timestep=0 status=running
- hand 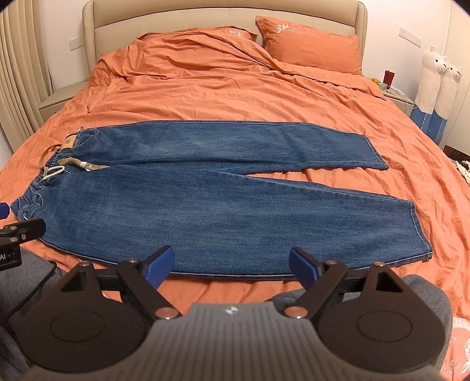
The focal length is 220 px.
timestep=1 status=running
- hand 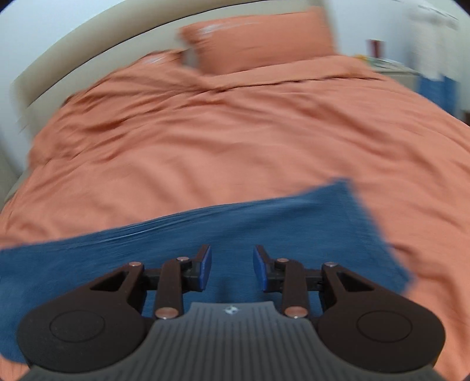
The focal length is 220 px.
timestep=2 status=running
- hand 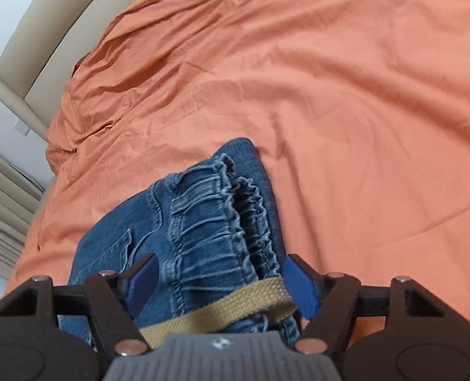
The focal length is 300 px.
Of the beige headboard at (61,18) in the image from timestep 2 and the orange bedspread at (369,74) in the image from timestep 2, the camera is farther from the beige headboard.
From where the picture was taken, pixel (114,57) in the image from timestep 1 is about 79.6cm away.
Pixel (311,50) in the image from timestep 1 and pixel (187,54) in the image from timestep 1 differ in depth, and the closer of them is pixel (311,50) in the image from timestep 1.
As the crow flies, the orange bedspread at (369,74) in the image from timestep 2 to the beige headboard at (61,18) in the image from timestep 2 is 119.9cm.
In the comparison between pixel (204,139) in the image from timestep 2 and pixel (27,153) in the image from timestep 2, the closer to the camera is pixel (204,139) in the image from timestep 2.
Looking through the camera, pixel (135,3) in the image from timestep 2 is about 69.8cm away.
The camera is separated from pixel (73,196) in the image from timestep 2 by 61.7cm.
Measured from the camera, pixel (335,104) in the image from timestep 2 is 24.1cm away.
